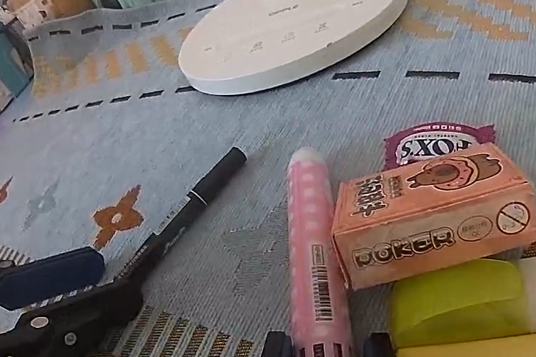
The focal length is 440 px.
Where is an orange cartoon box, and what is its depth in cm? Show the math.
Position in the image: (432, 214)
Endpoints: (334, 241), (532, 187)
Size in the image = √((532 − 334)² + (241 − 187)²) = 205 px
Actual size ≈ 5.5 cm
Distance from the camera = focal length × actual size ÷ size in the image = 440 × 5.5 ÷ 205 = 11.8 cm
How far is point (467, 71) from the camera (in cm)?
18.9
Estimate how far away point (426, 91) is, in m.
0.190
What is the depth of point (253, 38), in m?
0.244
